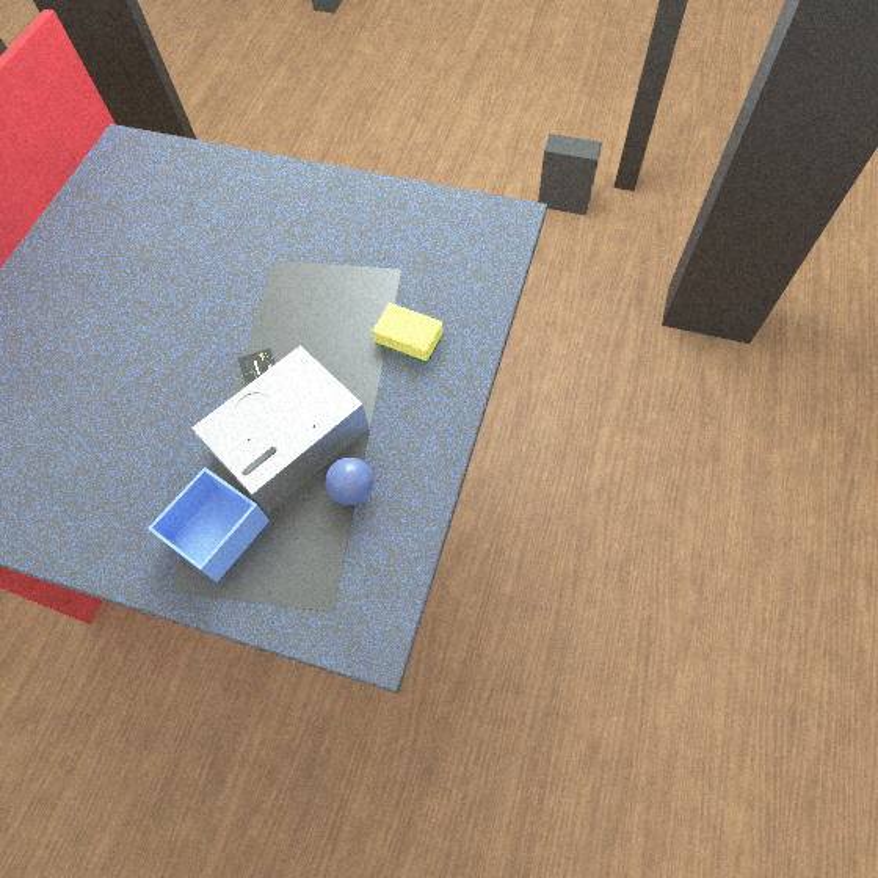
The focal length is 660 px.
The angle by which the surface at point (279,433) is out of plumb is 90°.
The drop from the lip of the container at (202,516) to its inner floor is 2.3 in.
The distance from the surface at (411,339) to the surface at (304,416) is 8.5 in.
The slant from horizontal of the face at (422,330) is 0°.
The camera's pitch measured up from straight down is 27°.
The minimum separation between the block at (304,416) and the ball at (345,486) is 1.0 in.
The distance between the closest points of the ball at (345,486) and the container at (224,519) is 3.6 in.
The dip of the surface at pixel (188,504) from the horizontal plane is 89°.
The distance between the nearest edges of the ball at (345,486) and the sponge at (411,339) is 8.1 in.
